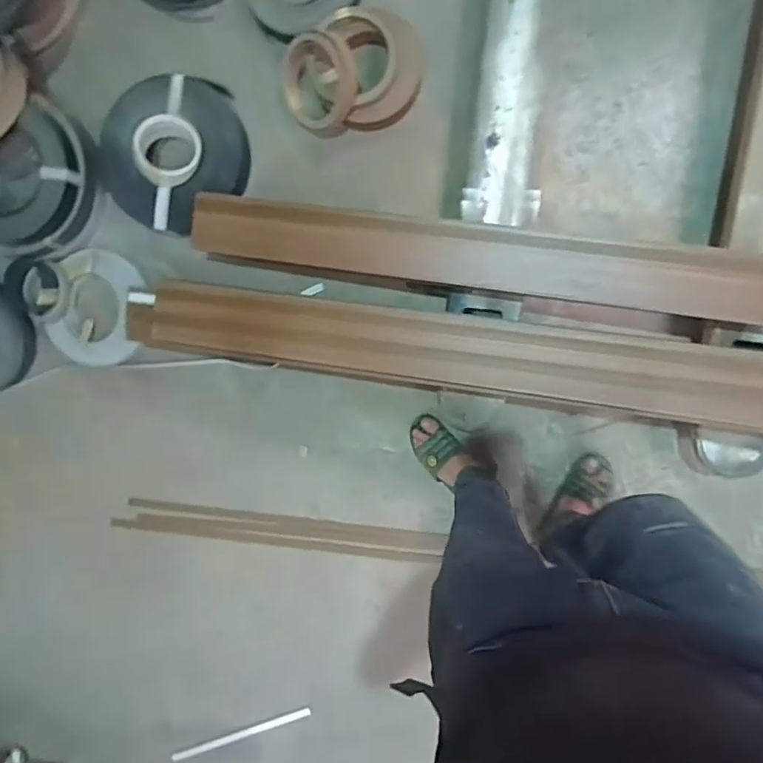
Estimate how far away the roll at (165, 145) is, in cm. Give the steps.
Edge pixels: (176, 73), (177, 236)
Physical size ≈ 37.5 cm
Apparent size = √((177 − 176)² + (236 − 73)²) = 163 px
Focal length ≈ 550 px
Distance from the camera = focal length × physical size / apparent size = 550 × 37.5 / 163 = 126.5 cm
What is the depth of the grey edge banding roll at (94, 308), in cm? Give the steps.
Edge pixels: (94, 248), (94, 367)
Physical size ≈ 29.0 cm
Apparent size = 367 − 248 = 119 px
Distance from the camera = focal length × physical size / apparent size = 550 × 29.0 / 119 = 134.0 cm
